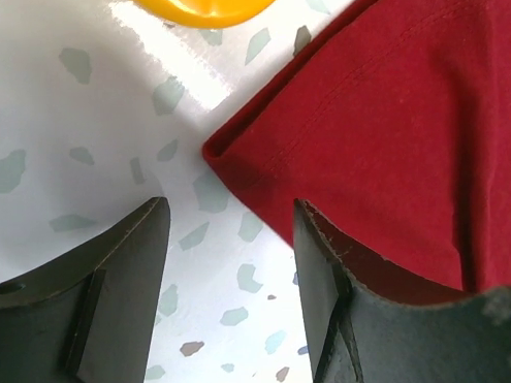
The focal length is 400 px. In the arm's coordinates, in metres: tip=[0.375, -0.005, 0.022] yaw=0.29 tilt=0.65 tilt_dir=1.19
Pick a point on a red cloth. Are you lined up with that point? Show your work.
Red cloth: pixel (422, 124)
Going straight down, the gripper lands at: (215, 191)
Gap right in the image ≈ 0.105 m
Gap up in the image ≈ 0.015 m
Image right, in the arm's axes = (cos(yaw), sin(yaw)) = (cos(0.29), sin(0.29)) = (0.958, 0.286)
Image up, in the arm's axes = (-sin(yaw), cos(yaw)) = (-0.286, 0.958)
Move = gap right × image right + gap up × image up = 0.105 × (0.958, 0.286) + 0.015 × (-0.286, 0.958) = (0.096, 0.044) m
New position = tip + move = (0.375, -0.005) + (0.096, 0.044) = (0.471, 0.039) m
Distance to move = √(0.096² + 0.044²) = 0.106 m
Lined up (within 0.02 m)? 0.106 ≥ 0.02, so no
